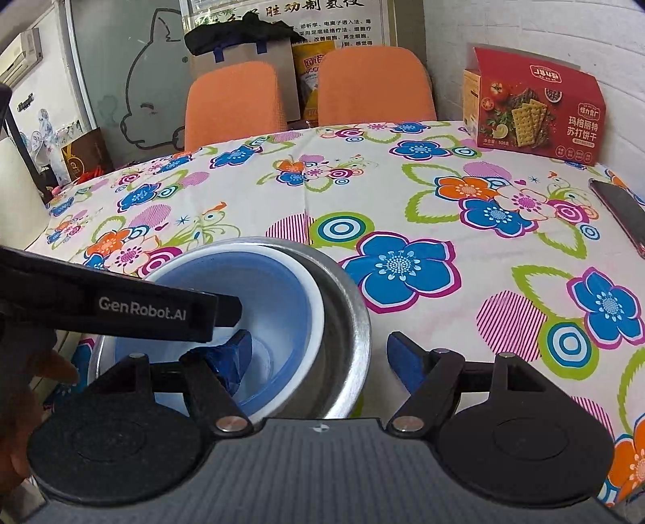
whether the steel bowl seen at (343, 343) is farther from the viewer than pixel (76, 317)
(Y/N) Y.
Estimate the camera's range to the blue bowl seen at (274, 290). Measure in inches. Digits only. 5.5
How far is pixel (145, 291) from where the picture was taken? Measure in inches. Digits only. 3.2
Estimate the distance between the camera and pixel (479, 111). Measure in inches. Digits only. 13.4
From where this photo was taken, how far away is pixel (169, 36)? Measure in inches. Digits only. 40.0
Which of pixel (395, 137) and pixel (323, 258) is the camera farther from? pixel (395, 137)
What's the range from the camera to pixel (526, 156)? Measure in inches. Digits only. 13.7
